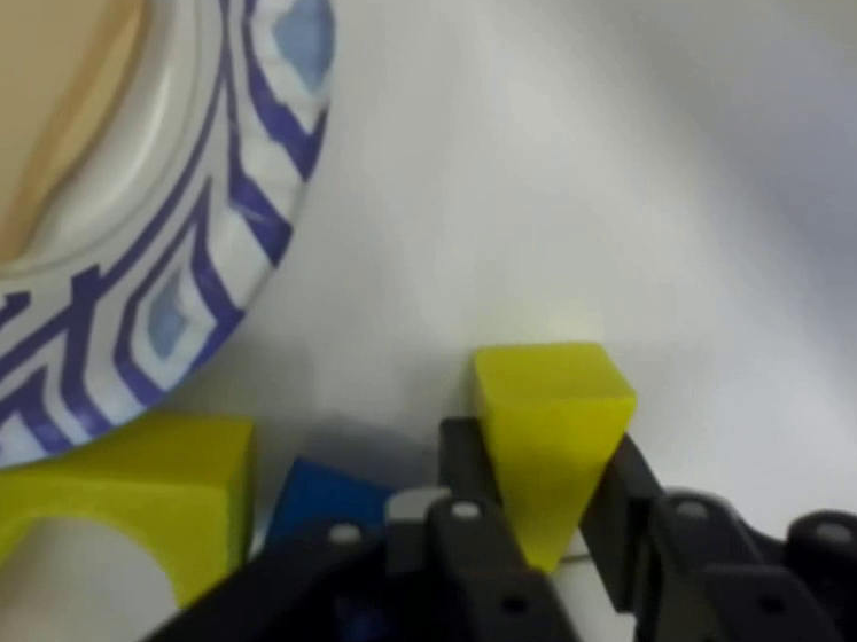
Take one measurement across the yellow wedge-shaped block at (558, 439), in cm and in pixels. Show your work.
Physical size ≈ 4.0 cm
Endpoints: (551, 344), (566, 546)
Apparent size = √((566 - 551)² + (546 - 344)²) = 203 px
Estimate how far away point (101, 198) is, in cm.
15.6
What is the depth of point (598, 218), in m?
0.164
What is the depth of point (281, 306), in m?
0.172
